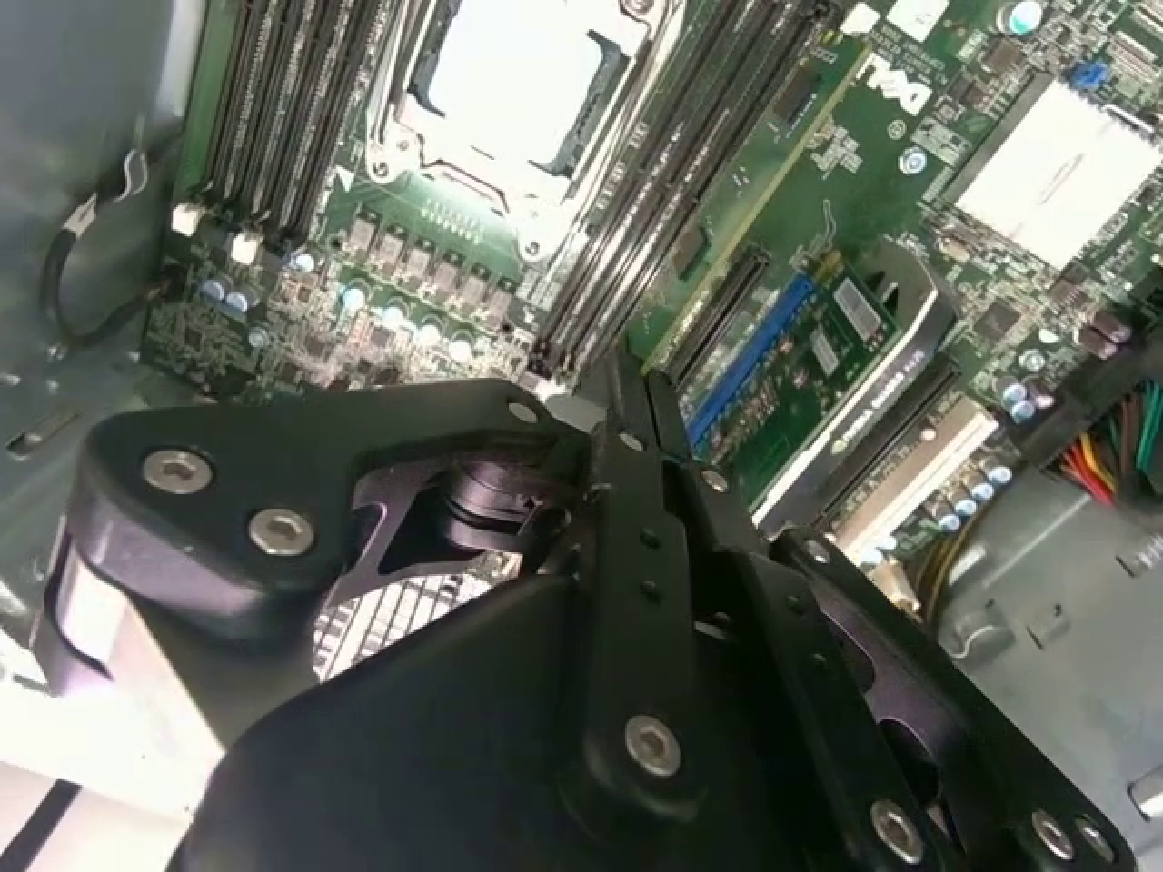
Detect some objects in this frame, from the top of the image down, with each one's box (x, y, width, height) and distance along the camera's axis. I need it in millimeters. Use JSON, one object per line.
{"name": "green computer motherboard", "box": [144, 0, 1019, 518], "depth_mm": 242}
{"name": "black cable", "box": [38, 149, 129, 200], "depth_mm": 220}
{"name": "green expansion card", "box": [700, 269, 200, 234], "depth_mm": 207}
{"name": "multicolored wire bundle", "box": [1059, 383, 104, 122], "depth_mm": 235}
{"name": "black cable", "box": [1094, 431, 27, 47], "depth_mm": 239}
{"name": "black cable", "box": [921, 500, 78, 132], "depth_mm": 294}

